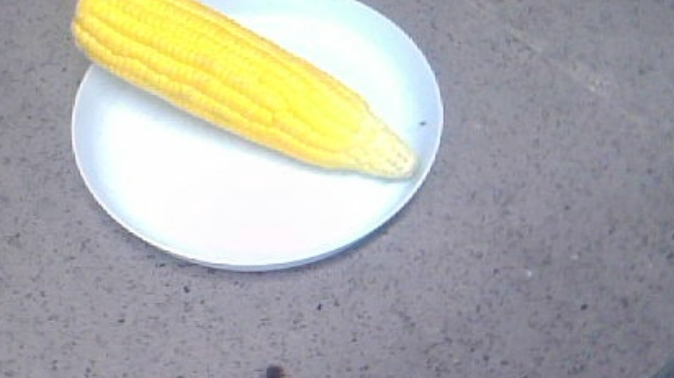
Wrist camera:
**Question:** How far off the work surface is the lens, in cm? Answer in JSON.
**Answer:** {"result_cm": 31.9}

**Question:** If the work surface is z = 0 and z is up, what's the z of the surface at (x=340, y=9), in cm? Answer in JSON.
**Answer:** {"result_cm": 1.7}

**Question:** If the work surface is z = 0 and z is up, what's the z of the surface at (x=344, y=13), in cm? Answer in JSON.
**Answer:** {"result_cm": 1.7}

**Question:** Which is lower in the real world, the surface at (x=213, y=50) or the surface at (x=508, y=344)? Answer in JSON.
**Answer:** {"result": "surface at (x=508, y=344)"}

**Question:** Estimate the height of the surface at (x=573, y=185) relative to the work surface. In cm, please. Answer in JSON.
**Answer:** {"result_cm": 0.0}

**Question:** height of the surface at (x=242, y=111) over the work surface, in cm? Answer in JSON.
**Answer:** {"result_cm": 3.5}

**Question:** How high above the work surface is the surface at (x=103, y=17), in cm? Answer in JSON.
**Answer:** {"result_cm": 5.8}

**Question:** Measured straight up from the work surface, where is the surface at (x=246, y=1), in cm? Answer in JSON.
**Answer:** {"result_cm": 1.6}

